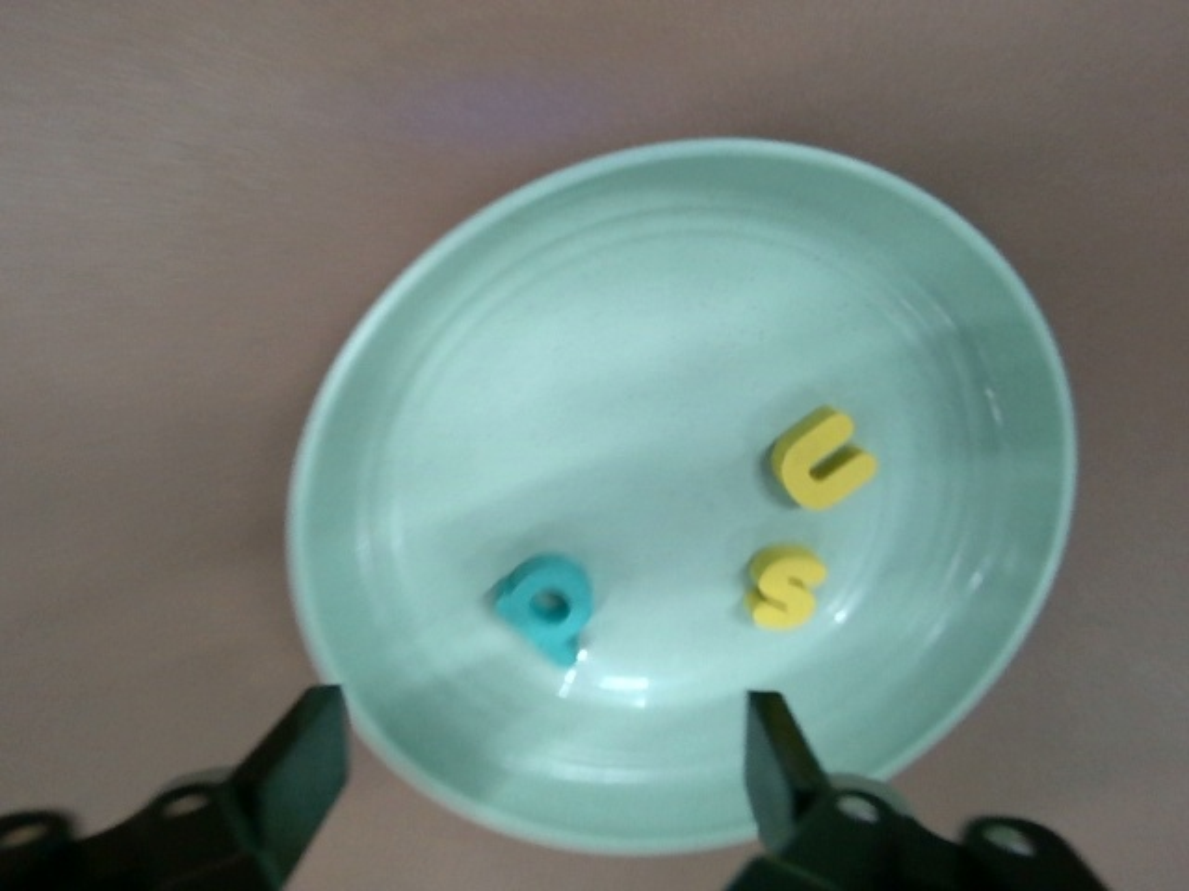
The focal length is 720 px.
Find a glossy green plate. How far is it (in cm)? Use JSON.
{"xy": [576, 381], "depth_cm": 18.2}
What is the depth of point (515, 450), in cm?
18.7
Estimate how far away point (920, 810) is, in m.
0.261
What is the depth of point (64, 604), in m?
0.196
